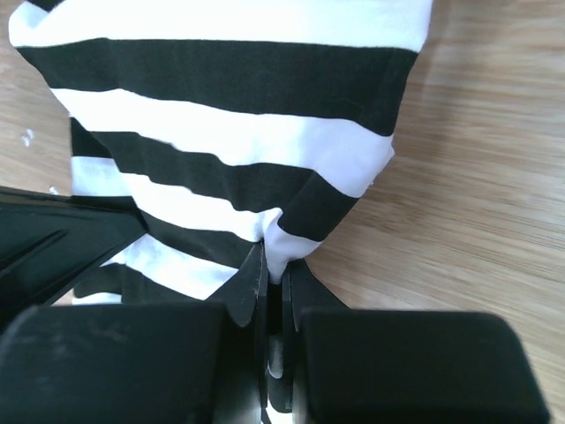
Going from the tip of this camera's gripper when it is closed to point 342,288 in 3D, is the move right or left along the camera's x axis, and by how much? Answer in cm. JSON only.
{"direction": "right", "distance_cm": 2.8}

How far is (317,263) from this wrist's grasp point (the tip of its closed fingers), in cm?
1.9

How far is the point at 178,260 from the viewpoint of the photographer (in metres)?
0.173

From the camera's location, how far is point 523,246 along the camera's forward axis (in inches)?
4.33

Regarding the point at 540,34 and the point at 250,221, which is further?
the point at 250,221

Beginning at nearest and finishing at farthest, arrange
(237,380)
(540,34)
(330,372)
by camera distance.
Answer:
(330,372)
(237,380)
(540,34)

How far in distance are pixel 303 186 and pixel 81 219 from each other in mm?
117

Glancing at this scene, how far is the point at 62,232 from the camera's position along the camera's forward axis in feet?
0.533

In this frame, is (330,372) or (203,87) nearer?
(330,372)

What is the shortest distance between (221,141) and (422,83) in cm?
7.1

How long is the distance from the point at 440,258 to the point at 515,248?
0.023 m

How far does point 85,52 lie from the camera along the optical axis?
144mm

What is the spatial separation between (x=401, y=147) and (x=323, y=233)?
0.039 m

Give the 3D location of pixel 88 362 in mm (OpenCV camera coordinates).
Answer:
(-18, 14, 32)

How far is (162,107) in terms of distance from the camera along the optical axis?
13.9 centimetres

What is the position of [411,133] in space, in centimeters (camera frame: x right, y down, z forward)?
(4.2, -2.6, 11.3)

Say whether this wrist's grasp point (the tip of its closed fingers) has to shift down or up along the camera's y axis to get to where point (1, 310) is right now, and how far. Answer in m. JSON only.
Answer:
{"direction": "down", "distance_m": 0.026}

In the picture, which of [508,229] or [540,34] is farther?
[508,229]

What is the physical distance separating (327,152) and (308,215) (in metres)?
0.022

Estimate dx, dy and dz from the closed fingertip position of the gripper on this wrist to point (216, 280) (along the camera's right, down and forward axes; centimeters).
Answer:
(-2.8, 1.4, 1.2)

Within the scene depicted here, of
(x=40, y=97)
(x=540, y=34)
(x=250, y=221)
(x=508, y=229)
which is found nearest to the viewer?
(x=540, y=34)

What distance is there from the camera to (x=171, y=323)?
35 millimetres

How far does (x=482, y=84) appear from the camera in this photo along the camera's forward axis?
9.9 centimetres

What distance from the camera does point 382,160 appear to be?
4.20 inches

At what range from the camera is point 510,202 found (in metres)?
0.107

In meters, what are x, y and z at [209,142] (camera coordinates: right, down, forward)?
(-0.028, -0.026, 0.131)

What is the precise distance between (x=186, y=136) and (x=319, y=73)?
61 mm
